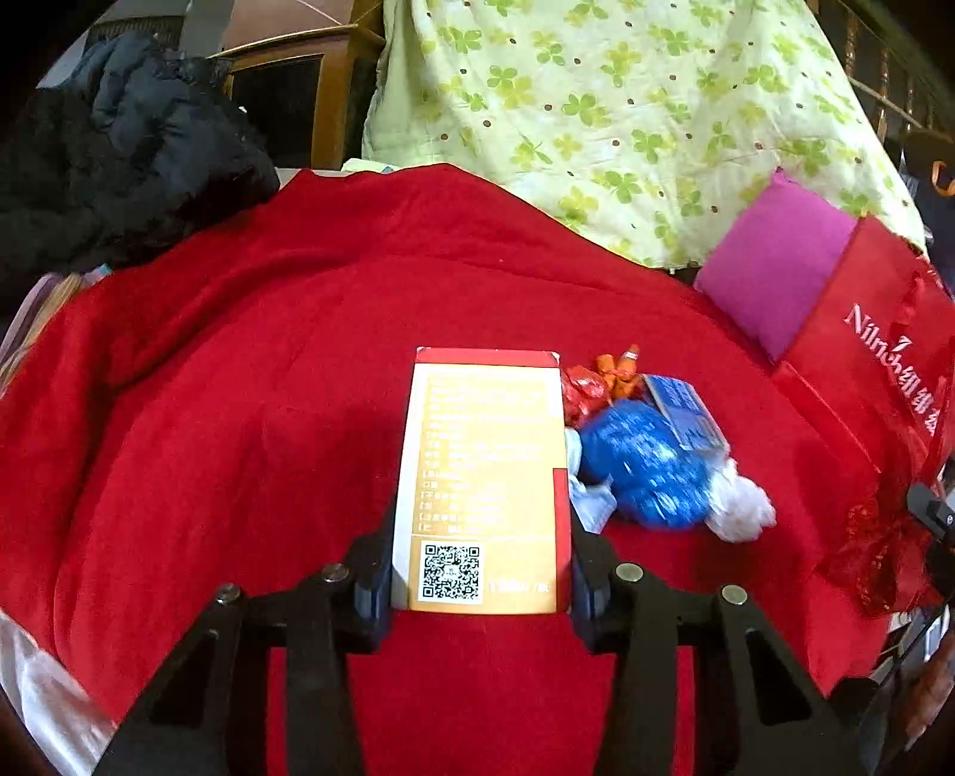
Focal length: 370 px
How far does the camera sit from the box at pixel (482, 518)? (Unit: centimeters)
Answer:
Around 9.0cm.
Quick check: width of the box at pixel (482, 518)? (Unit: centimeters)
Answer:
Probably around 4.5cm.
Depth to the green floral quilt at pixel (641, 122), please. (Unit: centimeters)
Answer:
66.1cm or so.
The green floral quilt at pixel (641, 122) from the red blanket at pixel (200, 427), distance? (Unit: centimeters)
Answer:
Just about 108.7cm.
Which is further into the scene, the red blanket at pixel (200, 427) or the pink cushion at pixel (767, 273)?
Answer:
The farther one is the pink cushion.
